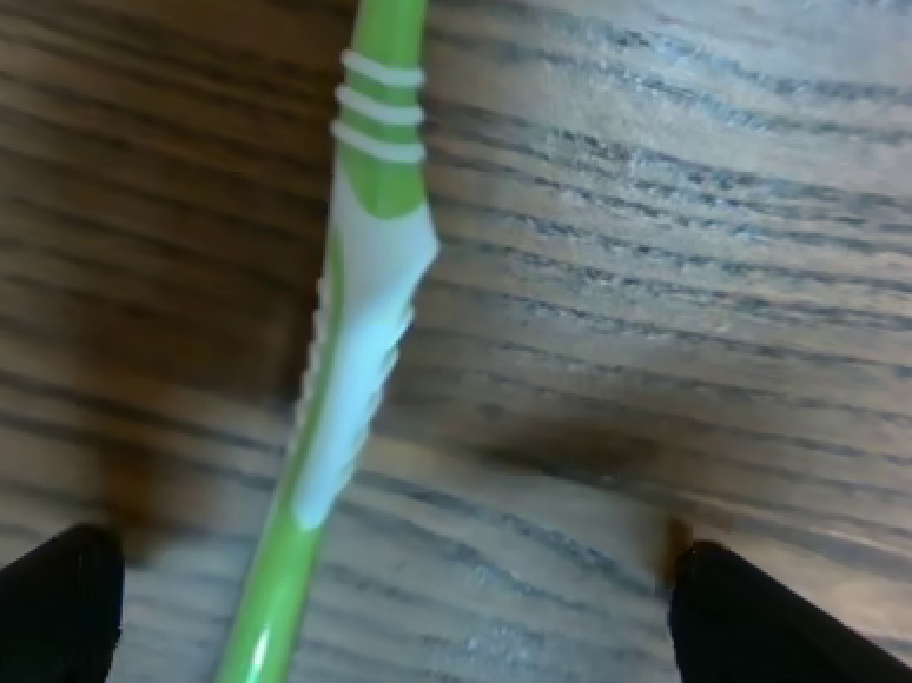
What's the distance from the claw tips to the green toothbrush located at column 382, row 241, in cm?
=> 4.3cm.
